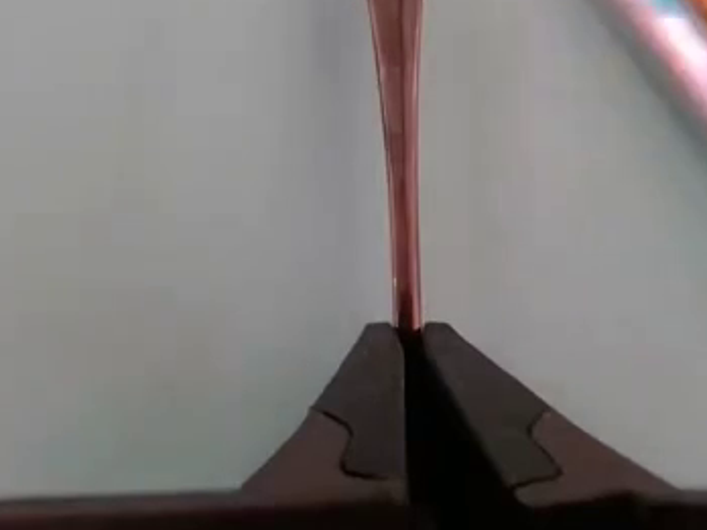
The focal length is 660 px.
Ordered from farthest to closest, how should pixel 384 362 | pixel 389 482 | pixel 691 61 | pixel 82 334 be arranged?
pixel 691 61, pixel 82 334, pixel 384 362, pixel 389 482

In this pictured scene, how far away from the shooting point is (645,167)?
0.153 m

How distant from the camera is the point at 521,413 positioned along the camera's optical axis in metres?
0.076

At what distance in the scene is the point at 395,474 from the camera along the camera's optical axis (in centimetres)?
6.3

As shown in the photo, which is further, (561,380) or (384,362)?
(561,380)

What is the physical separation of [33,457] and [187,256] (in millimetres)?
48

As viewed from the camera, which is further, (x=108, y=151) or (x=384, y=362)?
(x=108, y=151)

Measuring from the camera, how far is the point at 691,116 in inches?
6.18

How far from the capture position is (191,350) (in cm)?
13.2

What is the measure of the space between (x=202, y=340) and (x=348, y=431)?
6.9cm

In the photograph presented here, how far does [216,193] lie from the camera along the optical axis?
13.8cm

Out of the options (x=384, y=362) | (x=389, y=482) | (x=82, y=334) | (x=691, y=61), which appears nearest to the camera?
(x=389, y=482)

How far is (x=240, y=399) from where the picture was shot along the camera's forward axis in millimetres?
132

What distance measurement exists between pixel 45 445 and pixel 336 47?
4.02 inches

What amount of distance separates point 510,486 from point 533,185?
99 mm

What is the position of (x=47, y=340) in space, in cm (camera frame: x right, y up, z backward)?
(-6.0, -1.5, -12.9)

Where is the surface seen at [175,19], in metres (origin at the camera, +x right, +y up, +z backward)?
(-0.039, 0.054, -0.144)

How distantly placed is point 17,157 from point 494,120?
103mm

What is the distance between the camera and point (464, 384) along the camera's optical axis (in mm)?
83

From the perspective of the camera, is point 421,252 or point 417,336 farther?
point 421,252

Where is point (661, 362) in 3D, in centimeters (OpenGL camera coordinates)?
(6.7, -2.1, -14.6)

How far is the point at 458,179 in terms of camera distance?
146 mm

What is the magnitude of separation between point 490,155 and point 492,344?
4.2cm
